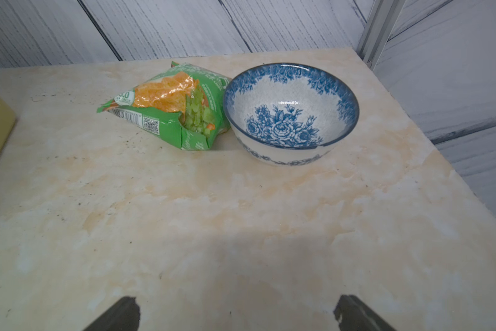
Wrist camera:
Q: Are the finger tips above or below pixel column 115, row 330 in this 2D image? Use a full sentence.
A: In the 2D image, the finger tips are above pixel column 115, row 330.
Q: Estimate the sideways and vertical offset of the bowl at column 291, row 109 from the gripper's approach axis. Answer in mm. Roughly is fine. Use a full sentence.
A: The sideways and vertical offset from the gripper's axis to the bowl at column 291, row 109 is 55 millimetres right and 49 millimetres up.
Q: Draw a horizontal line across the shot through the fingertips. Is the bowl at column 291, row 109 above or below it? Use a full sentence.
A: The bowl at column 291, row 109 appears above the fingertips in the shot.
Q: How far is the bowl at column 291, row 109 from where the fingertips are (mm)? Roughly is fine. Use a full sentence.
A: From the fingertips, the distance to the bowl at column 291, row 109 comes to 190 millimetres.
